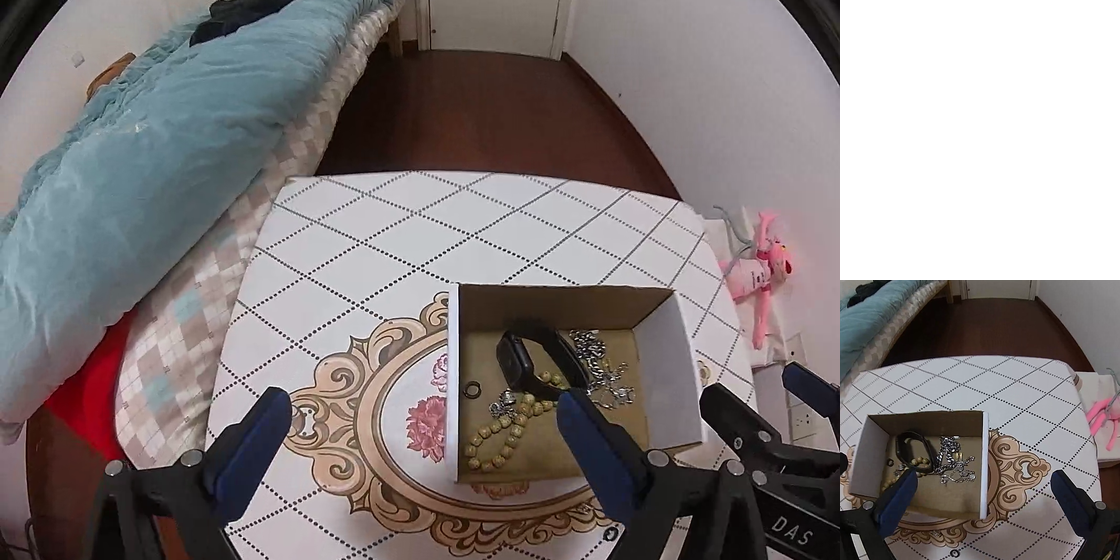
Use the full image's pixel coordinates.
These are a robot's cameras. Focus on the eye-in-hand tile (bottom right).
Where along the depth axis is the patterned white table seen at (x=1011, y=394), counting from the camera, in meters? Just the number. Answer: 0.278
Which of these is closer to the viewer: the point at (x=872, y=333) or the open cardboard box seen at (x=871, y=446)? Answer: open cardboard box seen at (x=871, y=446)
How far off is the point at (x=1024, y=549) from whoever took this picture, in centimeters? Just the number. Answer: 15.7
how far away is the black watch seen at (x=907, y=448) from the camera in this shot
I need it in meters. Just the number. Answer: 0.235
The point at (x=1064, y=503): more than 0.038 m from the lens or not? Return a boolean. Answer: True
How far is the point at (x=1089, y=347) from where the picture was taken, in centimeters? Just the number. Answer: 80.0
